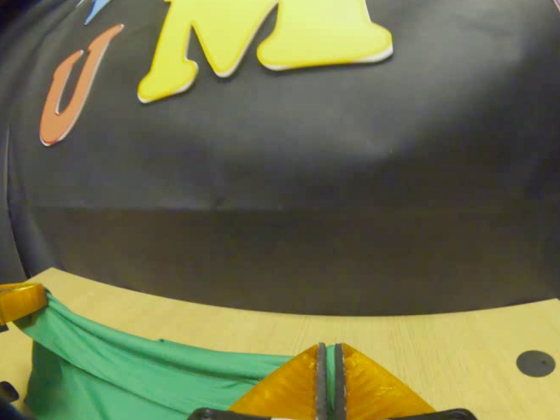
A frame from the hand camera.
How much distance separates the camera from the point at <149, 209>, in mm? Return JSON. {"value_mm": 339}
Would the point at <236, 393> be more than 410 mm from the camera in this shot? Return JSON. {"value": false}
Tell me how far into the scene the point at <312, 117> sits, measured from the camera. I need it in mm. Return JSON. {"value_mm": 255}
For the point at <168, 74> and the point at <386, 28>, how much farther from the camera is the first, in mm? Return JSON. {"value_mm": 96}
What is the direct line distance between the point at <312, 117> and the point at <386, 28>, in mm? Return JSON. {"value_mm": 143}
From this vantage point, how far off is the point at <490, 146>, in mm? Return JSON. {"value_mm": 201}
